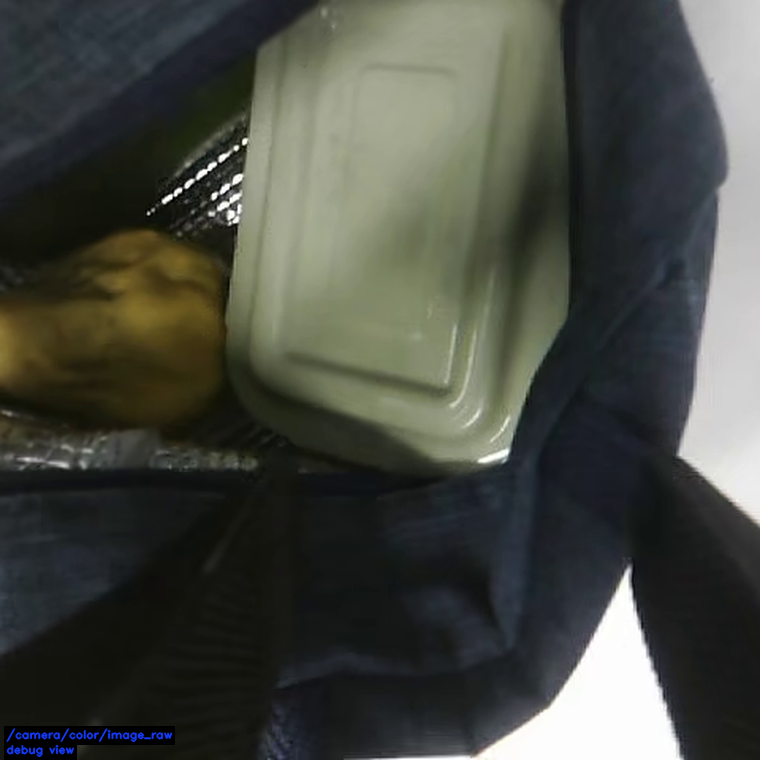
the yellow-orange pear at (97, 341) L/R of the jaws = left
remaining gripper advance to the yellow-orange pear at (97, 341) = 8.7 centimeters
